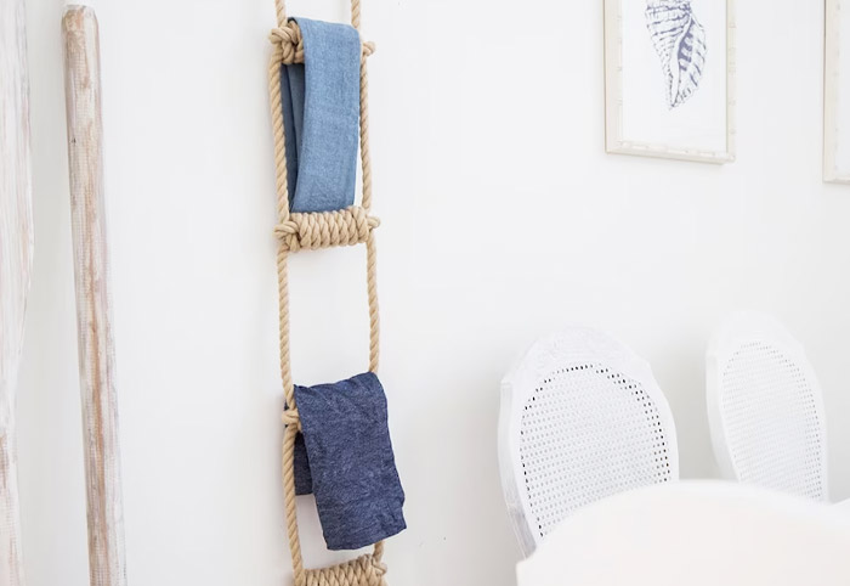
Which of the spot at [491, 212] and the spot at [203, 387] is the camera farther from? spot at [491, 212]
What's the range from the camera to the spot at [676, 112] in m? 3.69
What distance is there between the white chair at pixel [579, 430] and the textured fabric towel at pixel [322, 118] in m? 1.05
